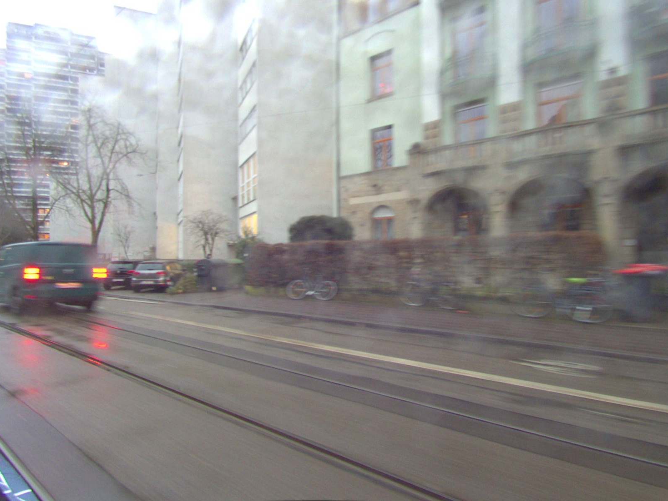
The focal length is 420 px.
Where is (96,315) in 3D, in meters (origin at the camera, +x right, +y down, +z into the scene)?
(-6.42, 1.72, 11.04)

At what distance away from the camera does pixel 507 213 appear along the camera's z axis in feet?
46.4

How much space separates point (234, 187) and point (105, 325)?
873 inches

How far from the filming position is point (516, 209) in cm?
1525

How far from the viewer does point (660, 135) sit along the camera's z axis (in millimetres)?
11396

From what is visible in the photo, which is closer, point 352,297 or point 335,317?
point 335,317

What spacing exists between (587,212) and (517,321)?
31.4ft

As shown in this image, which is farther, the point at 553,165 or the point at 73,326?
the point at 553,165

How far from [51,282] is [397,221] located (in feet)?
44.2

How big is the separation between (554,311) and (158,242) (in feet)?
105

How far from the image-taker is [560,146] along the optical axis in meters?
12.9

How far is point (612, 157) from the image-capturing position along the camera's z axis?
12.1 meters

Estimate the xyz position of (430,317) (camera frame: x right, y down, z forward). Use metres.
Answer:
(2.28, 1.57, 10.04)

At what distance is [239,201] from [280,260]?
1649 centimetres

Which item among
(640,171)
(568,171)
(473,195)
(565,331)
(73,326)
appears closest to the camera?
(565,331)

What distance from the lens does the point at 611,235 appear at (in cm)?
1217

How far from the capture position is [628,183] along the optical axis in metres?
12.2

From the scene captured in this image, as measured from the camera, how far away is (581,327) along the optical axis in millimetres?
8888

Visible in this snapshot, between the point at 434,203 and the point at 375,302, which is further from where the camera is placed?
the point at 434,203

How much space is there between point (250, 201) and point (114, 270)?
16.7 metres

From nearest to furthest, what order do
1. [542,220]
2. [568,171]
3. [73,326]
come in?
[73,326] → [568,171] → [542,220]

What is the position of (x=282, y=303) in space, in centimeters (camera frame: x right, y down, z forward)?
(-170, 168, 1353)

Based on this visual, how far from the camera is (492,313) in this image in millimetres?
10294
